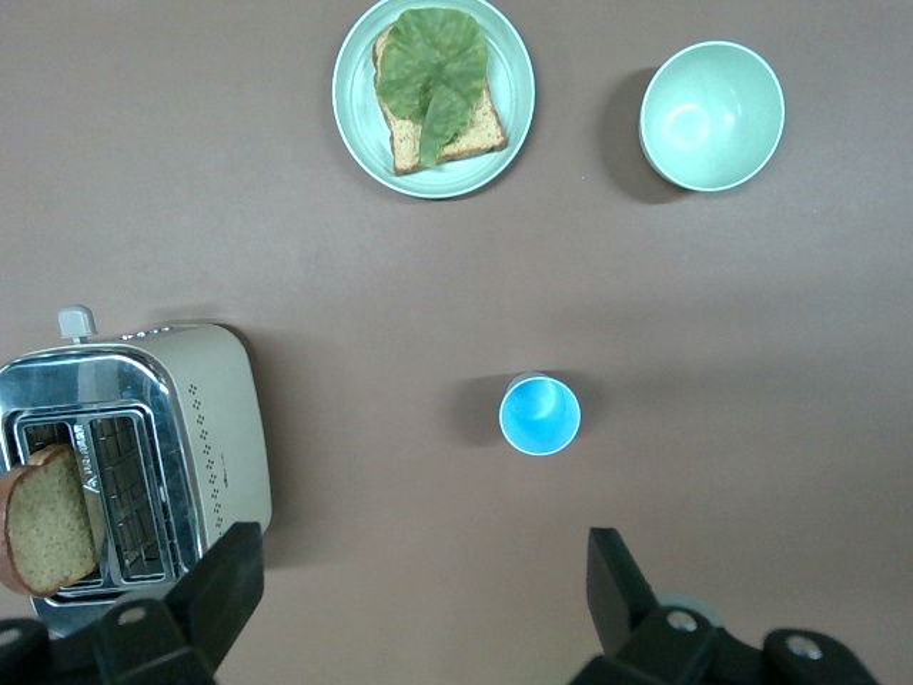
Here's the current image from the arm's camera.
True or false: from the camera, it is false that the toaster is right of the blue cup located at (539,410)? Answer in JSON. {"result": "true"}
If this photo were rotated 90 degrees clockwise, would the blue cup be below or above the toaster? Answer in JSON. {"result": "below"}
